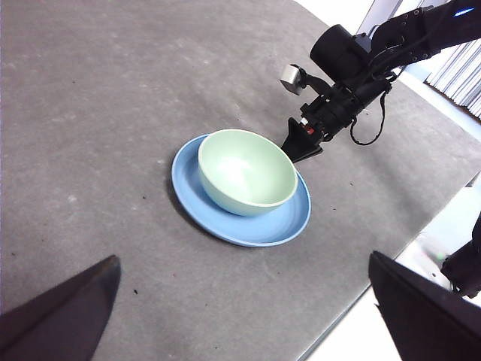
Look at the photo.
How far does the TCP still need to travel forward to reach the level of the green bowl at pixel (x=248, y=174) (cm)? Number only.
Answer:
37.0
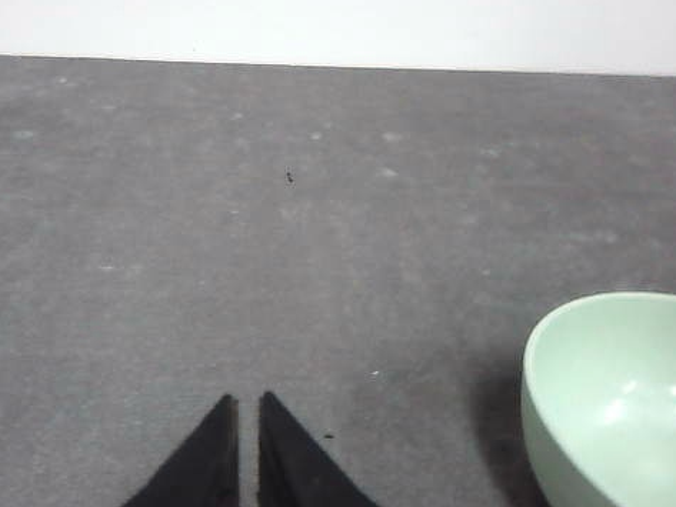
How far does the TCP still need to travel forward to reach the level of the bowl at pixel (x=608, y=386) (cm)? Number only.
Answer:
13.3
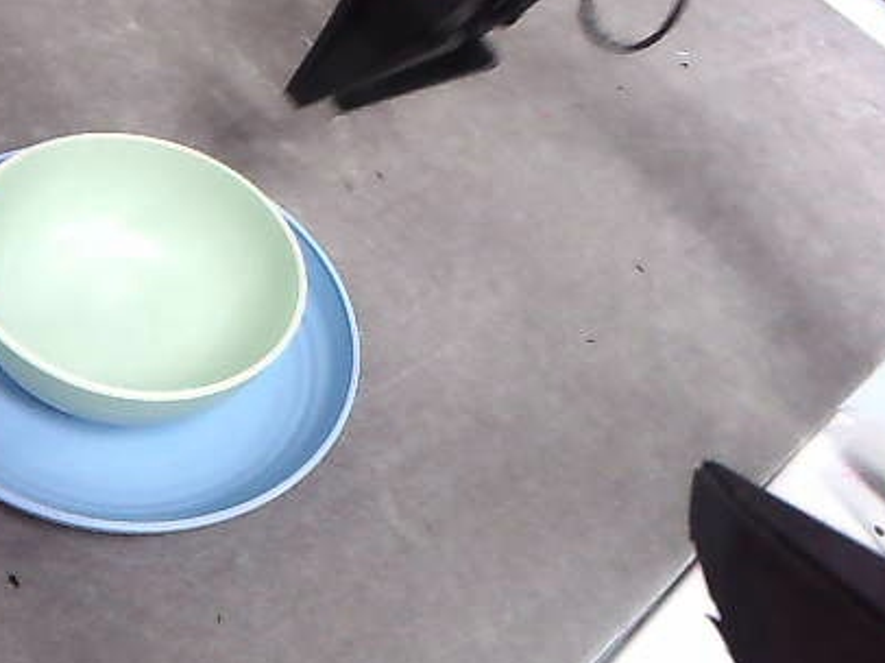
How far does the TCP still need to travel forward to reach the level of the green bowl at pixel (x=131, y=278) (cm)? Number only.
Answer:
31.0
